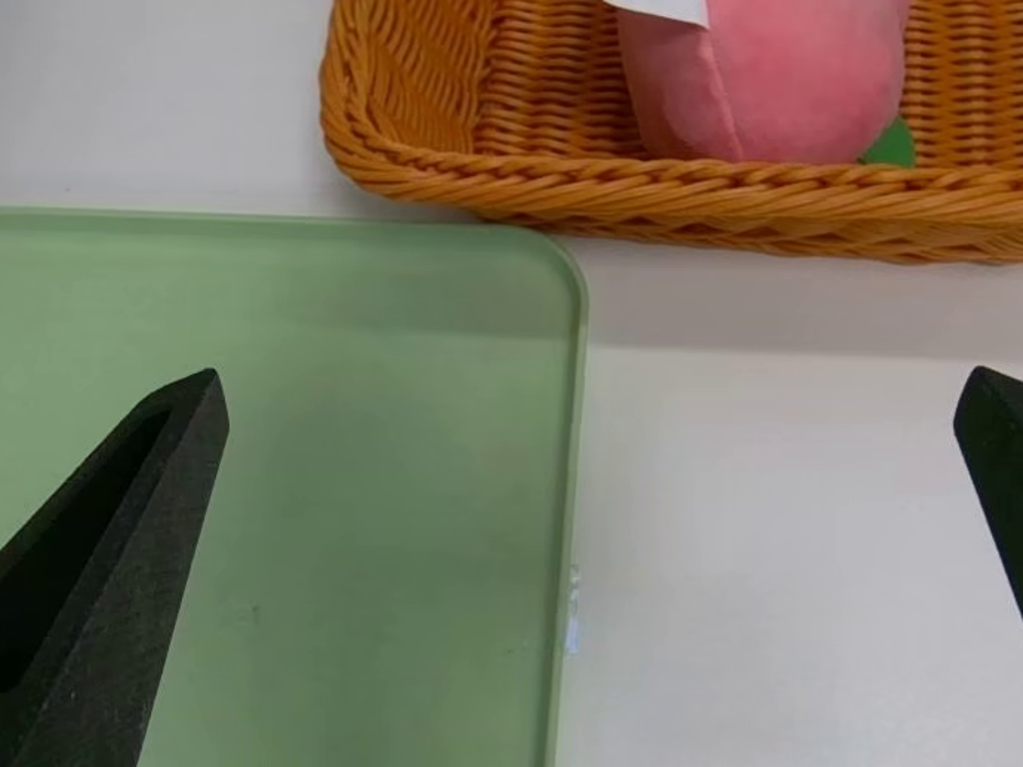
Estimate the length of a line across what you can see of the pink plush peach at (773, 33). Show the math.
Real size ≈ 8.8 cm
Edge pixels: (619, 33), (903, 33)
Size in pixels = 903 - 619 = 284 px
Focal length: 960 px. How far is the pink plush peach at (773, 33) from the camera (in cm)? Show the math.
Distance = focal length · real size / size in pixels = 960 · 8.8 / 284 = 29.7 cm
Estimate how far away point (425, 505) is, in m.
0.348
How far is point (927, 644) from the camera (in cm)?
31.8
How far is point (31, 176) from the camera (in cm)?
41.3
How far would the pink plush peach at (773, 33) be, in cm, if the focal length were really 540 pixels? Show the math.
Distance = focal length · real size / size in pixels = 540 · 8.8 / 284 = 16.7 cm
